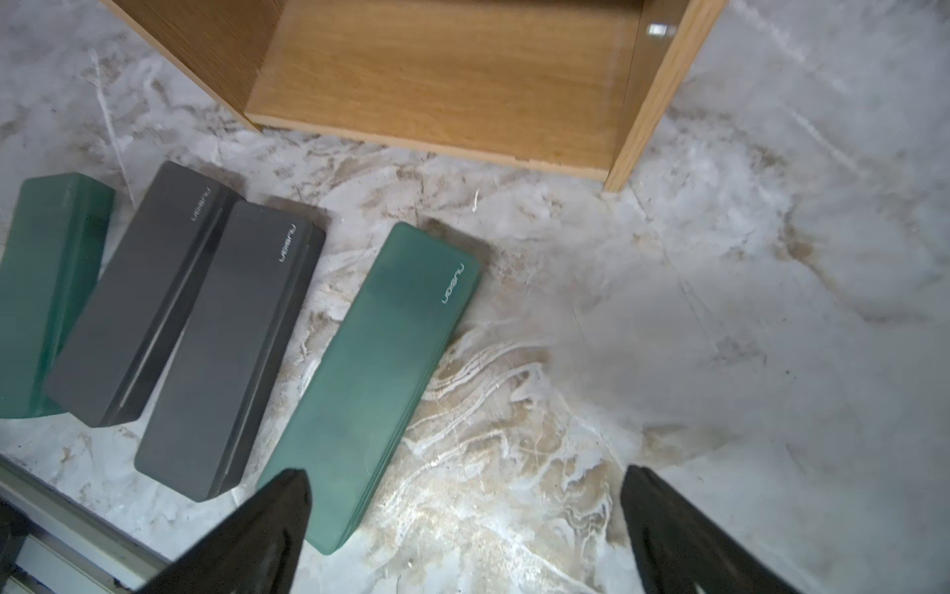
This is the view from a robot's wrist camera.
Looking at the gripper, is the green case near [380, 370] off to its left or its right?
left
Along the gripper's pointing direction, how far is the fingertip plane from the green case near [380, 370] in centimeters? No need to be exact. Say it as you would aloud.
eleven centimetres
